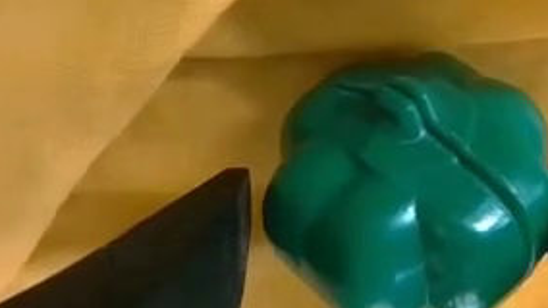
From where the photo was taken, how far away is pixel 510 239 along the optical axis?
0.085m

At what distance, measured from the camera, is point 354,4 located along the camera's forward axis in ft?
0.339

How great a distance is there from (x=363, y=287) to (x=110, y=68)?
4.6 cm

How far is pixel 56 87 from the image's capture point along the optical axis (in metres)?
0.093

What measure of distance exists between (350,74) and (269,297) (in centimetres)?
5.5

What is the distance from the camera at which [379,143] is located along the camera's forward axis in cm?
8.9

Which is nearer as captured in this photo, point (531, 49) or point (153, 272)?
point (153, 272)

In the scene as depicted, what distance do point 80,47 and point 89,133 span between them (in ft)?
0.047

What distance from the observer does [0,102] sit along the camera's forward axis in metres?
0.098

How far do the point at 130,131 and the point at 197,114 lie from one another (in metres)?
0.014

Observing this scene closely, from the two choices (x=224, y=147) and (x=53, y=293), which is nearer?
(x=53, y=293)

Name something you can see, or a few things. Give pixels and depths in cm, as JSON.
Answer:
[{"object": "green toy pepper", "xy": [413, 197], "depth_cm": 8.6}]

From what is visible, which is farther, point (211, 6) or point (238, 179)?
point (238, 179)

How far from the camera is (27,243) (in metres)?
0.115

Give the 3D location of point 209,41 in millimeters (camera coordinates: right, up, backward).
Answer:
(-11, 20, -110)

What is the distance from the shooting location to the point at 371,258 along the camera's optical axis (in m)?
0.085

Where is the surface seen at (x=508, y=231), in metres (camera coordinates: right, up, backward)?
(0.033, -0.011, -0.085)

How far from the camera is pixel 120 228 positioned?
13.3 centimetres
